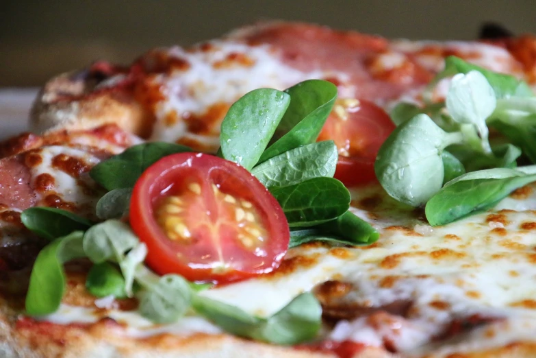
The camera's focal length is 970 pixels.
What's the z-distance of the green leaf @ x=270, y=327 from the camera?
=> 6.6 inches
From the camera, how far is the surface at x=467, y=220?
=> 8.0 inches
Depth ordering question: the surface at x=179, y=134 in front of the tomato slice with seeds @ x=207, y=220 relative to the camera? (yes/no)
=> no
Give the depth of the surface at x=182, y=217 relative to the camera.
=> 7.1 inches
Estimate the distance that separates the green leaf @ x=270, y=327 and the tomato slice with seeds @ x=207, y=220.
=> 1.0 inches
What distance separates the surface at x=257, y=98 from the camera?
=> 7.9 inches
